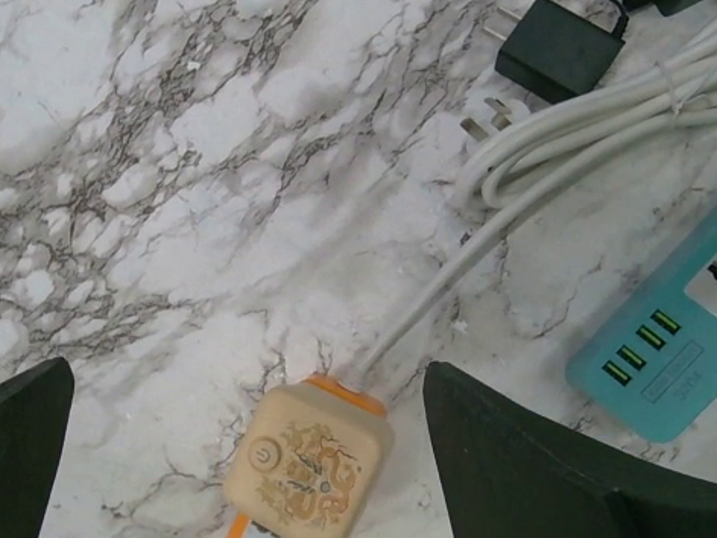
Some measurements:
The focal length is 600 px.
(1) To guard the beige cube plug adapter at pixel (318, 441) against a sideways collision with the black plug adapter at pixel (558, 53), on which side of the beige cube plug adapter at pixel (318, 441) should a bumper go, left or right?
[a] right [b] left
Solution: [a]
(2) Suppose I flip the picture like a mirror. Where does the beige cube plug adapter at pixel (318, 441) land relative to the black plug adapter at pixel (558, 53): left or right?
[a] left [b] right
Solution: [b]
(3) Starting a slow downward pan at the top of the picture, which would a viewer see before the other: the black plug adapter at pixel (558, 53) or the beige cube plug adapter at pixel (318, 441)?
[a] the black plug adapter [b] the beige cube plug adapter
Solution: [a]
